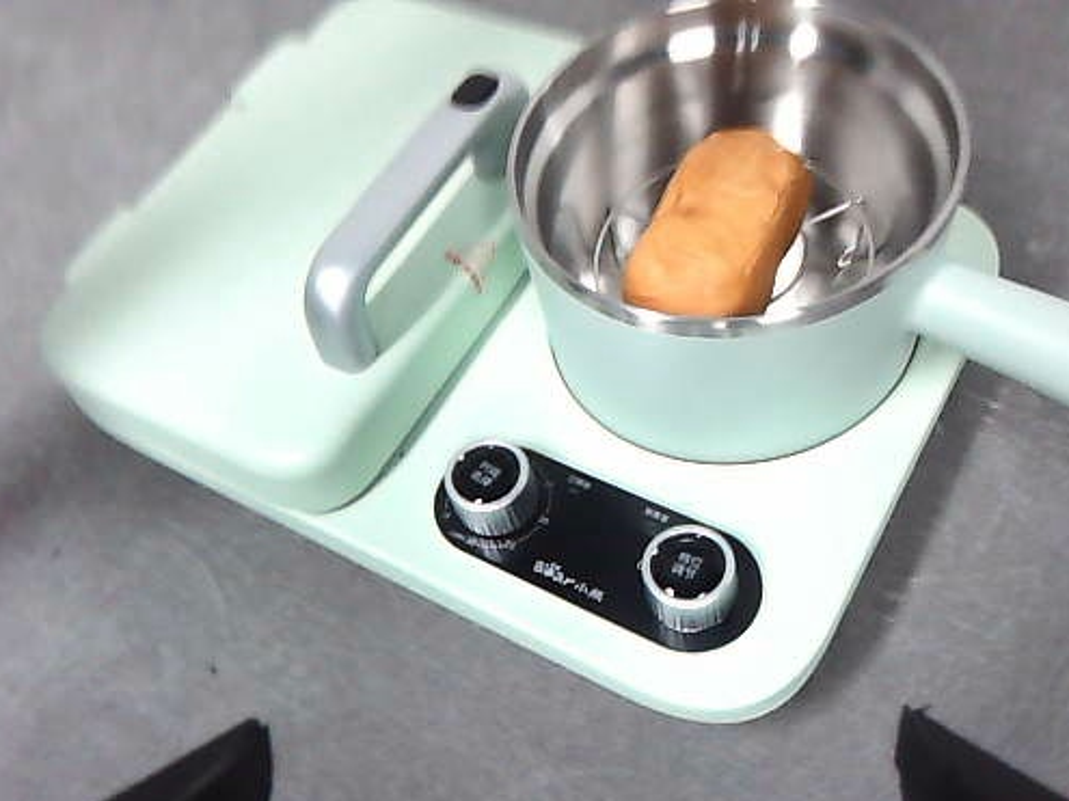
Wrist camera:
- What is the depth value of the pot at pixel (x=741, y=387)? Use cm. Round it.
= 34
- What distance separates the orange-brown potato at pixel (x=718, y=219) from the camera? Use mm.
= 327
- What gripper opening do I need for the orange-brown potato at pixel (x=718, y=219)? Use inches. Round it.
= 2
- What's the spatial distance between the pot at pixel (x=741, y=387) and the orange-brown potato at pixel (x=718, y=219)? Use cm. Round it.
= 6
